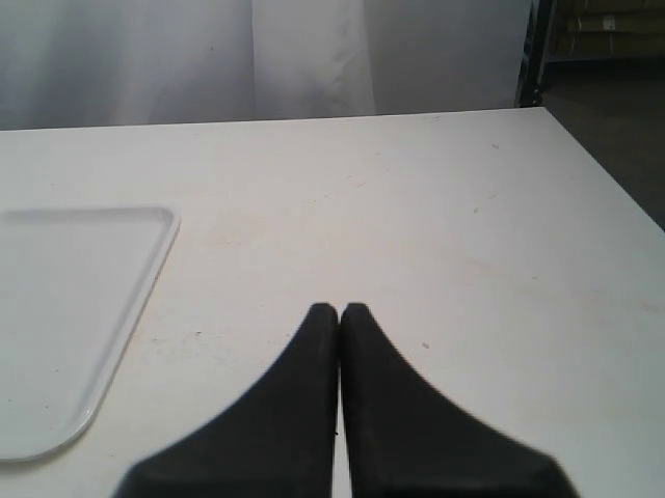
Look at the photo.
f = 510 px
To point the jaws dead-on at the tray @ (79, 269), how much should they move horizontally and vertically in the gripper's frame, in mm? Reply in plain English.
It's 209 mm left and 110 mm down in the gripper's frame.
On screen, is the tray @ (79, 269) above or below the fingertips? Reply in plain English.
In the image, the tray @ (79, 269) is above the fingertips.
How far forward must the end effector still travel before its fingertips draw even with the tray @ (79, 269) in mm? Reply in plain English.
About 293 mm, forward only.
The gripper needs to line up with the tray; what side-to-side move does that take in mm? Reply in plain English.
Around 209 mm left.
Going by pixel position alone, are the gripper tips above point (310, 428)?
Yes.
